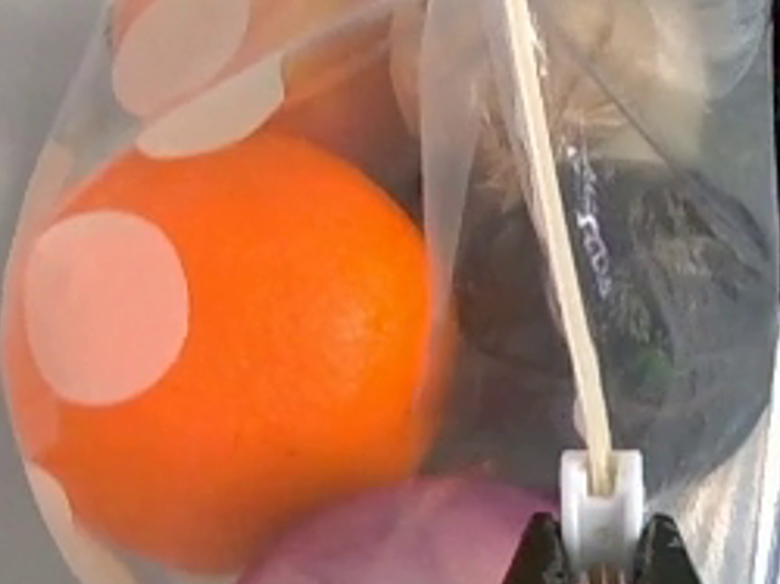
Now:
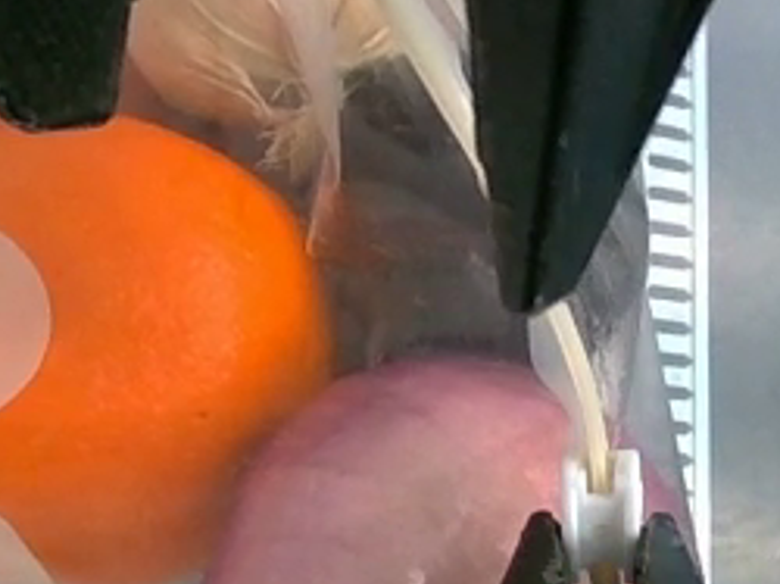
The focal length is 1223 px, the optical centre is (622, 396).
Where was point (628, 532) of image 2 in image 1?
on the gripper
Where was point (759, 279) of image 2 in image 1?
out of view
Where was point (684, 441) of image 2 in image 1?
out of view
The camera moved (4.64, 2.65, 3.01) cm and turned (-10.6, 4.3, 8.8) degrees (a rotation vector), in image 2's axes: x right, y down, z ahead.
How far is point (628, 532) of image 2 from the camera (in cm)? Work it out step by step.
Match in image 1: it moves with the camera, so can't triangulate
Depth by eye ≈ 13.6 cm
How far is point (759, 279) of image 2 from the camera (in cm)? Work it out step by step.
Match in image 1: out of view, so can't triangulate
Depth by eye ≈ 43.3 cm
